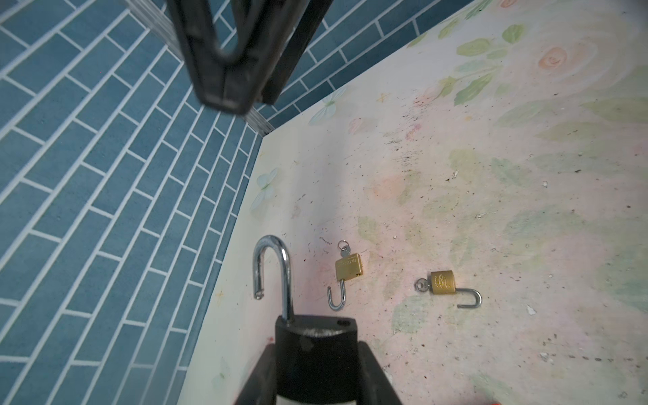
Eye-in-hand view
Query: What's the distance to point x=51, y=167 from the camera position? Tell me briefly.
Result: Point x=51, y=167 has a depth from the camera of 14.5 inches.
Query: Depth estimate for point x=363, y=337, please. Tell me briefly.
Result: The camera sees point x=363, y=337 at a depth of 10.2 inches.
Query: Find the distance between point x=372, y=371 and the camera. Answer in a sentence.
Result: The distance from the camera to point x=372, y=371 comes out to 3.0 inches.
Query: Check whether point x=307, y=337 lies at a greater depth than point x=52, y=271.
Result: no
Query: Checking: how far is point x=398, y=372 from my camera right now? Tell me briefly.
Result: Point x=398, y=372 is at a depth of 8.8 inches.
Query: Where along the depth axis is point x=459, y=373, counting from the camera? Answer in a sentence.
Result: From where the picture was taken, point x=459, y=373 is about 7.7 inches away.
